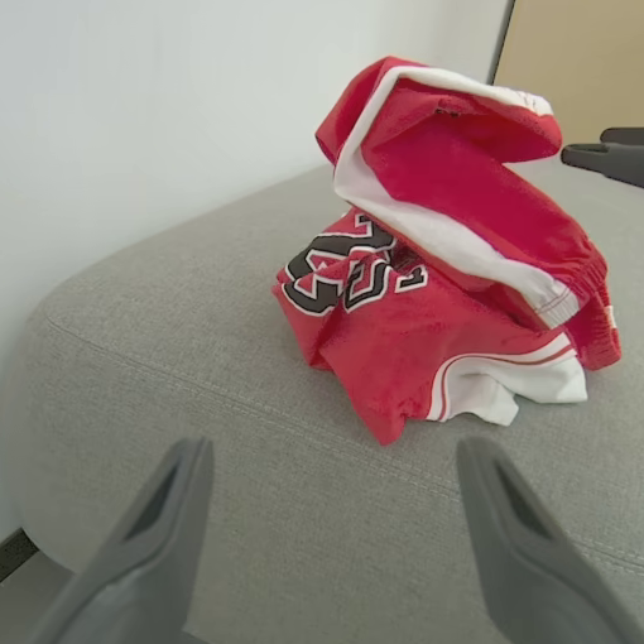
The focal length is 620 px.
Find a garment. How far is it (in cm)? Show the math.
Pixel: (441, 296)
Endpoints: (367, 69), (488, 419)
Span in the image = √((488 − 367)² + (419 − 69)²) = 370 px
Physical span ≈ 21.2 cm
Depth = focal length × physical span ÷ span in the image = 620 × 21.2 ÷ 370 = 35.5 cm
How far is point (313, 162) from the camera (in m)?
0.910
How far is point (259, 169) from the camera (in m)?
0.788
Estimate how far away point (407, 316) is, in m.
0.334
